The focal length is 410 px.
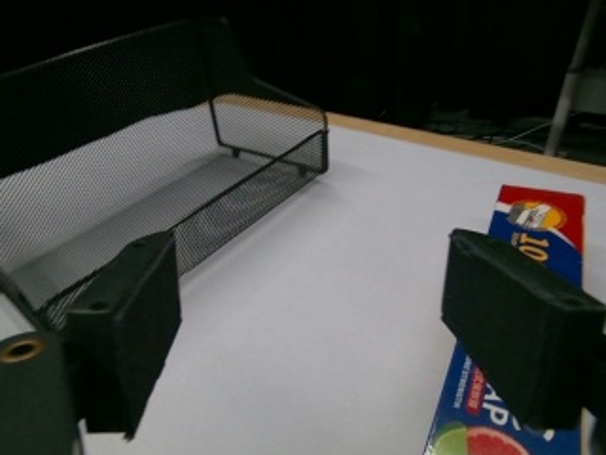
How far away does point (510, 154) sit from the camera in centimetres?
48.8

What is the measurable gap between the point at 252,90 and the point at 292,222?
0.156 m

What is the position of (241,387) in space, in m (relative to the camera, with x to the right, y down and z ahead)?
(-0.038, 0.099, 0.253)

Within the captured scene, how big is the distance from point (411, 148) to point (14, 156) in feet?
1.364

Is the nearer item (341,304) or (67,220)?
(341,304)

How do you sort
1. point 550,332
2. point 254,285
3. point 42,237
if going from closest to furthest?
point 550,332, point 254,285, point 42,237

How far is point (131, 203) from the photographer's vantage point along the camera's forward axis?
0.448 meters

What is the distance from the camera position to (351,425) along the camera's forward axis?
0.755 ft

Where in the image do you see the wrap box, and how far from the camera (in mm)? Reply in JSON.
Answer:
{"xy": [553, 247], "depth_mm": 254}

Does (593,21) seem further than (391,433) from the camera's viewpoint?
Yes

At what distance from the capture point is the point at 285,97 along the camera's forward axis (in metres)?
0.420

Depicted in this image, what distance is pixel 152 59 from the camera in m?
0.415

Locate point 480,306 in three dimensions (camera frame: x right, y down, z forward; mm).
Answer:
(36, 16, 87)

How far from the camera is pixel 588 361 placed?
0.228ft

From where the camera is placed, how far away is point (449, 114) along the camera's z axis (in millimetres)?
2126

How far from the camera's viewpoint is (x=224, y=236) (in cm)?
35.3

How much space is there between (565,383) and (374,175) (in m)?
0.386

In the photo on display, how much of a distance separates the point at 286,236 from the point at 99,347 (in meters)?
0.310
